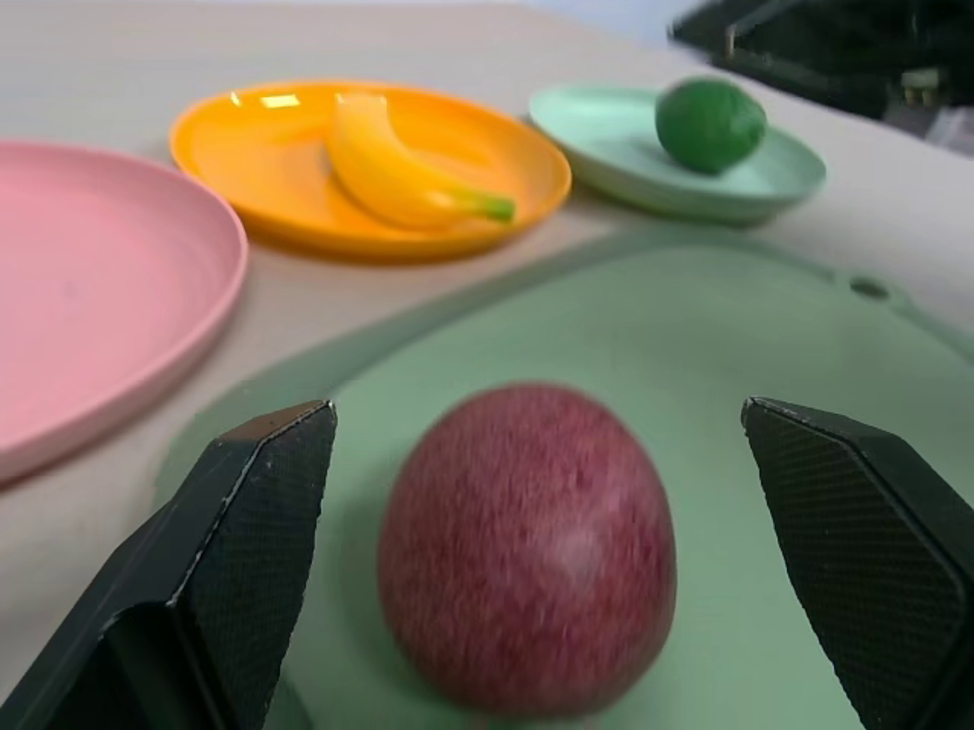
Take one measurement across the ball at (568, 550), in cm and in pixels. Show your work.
Real span ≈ 5.3 cm
Edge pixels: (378, 550), (674, 550)
Span in the image = 674 - 378 = 296 px
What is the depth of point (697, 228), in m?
0.324
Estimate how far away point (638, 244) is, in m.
0.300
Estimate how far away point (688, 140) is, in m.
0.372
